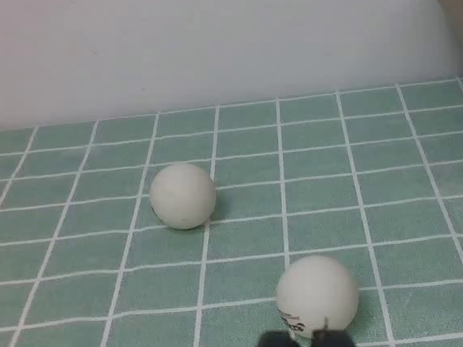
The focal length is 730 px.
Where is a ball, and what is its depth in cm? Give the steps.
Location: (315, 292)
Endpoints: (277, 304), (356, 285)
Apparent span = sqrt((356 - 277)^2 + (304 - 285)^2) = 81 px
Real span: about 3.9 cm
Depth = focal length * real span / apparent span = 730 * 3.9 / 81 = 35.1 cm
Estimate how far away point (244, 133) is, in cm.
53.5
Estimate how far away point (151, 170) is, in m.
0.503
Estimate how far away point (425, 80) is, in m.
0.582
